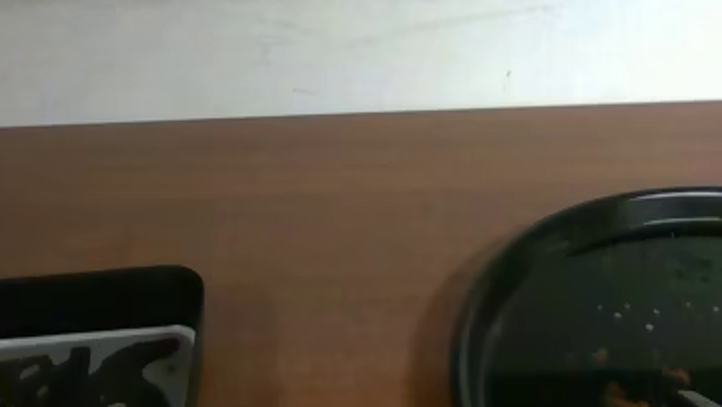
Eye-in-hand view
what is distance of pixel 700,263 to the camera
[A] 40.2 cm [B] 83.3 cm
A
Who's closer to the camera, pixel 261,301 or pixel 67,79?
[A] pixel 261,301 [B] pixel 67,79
A
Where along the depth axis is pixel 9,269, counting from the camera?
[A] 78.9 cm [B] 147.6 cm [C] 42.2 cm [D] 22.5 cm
C
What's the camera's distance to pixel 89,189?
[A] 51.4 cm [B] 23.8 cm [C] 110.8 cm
A
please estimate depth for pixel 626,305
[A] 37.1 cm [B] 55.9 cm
A
